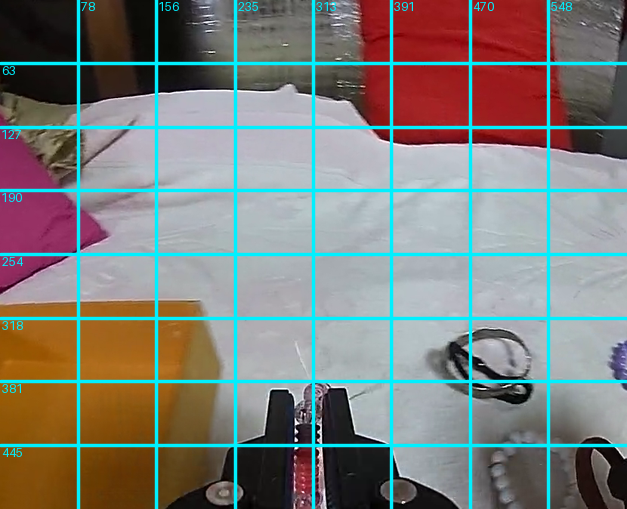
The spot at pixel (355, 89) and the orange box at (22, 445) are 0.968 m apart.
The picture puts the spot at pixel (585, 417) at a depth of 0.260 m.
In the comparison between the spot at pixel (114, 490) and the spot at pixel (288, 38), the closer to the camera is the spot at pixel (114, 490).
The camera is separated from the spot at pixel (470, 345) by 0.326 m.
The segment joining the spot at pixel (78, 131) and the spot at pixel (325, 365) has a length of 0.455 m.
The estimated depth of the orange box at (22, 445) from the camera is 0.253 m.
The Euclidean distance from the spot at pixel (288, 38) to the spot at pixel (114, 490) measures 0.965 m.
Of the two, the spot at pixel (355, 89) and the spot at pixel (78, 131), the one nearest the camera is the spot at pixel (78, 131).
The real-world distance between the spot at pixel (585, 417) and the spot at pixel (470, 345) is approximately 0.104 m.
